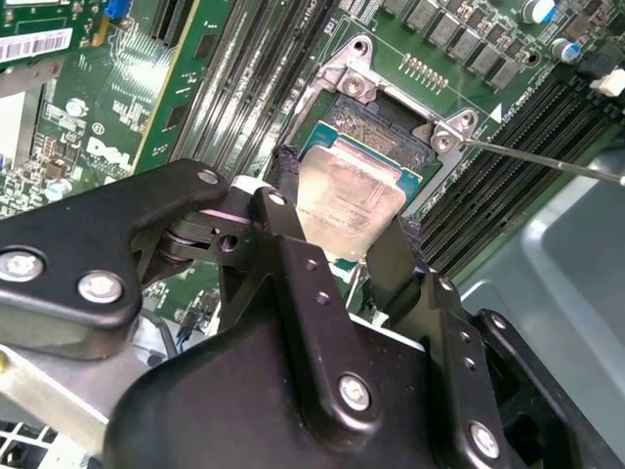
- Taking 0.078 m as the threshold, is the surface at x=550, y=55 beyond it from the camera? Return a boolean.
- True
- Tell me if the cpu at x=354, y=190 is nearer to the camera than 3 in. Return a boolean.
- False
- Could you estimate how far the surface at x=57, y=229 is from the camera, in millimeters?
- The surface at x=57, y=229 appears at a camera distance of 66 mm.
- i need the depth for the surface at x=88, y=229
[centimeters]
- Looking through the camera, the surface at x=88, y=229 is about 7.0 cm away.
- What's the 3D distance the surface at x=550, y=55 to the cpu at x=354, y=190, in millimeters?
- The Euclidean distance from the surface at x=550, y=55 to the cpu at x=354, y=190 measures 97 mm.
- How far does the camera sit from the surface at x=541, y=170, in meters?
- In camera coordinates, the surface at x=541, y=170 has a depth of 0.178 m.
